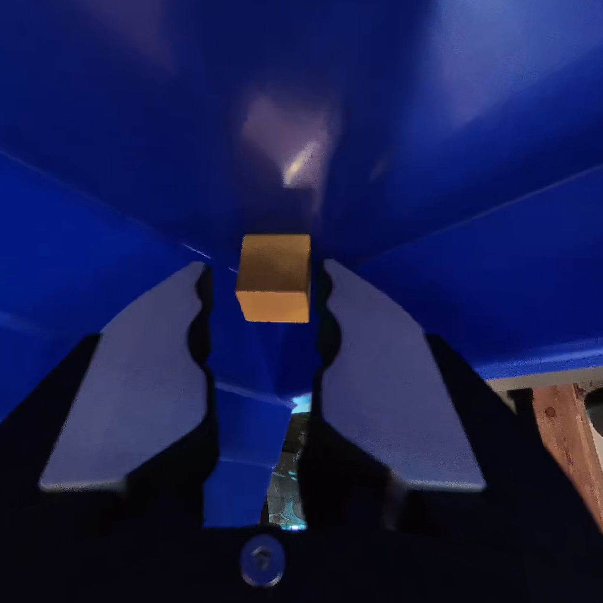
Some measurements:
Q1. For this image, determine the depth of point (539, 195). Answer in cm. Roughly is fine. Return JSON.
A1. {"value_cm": 12}

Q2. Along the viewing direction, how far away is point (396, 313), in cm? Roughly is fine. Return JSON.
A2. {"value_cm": 10}

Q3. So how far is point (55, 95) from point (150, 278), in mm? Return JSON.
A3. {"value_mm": 65}

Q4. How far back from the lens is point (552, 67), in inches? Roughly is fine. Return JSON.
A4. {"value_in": 3}

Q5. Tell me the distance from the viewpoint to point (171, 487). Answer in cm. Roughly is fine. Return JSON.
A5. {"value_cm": 7}

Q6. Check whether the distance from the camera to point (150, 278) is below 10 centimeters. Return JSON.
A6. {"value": false}

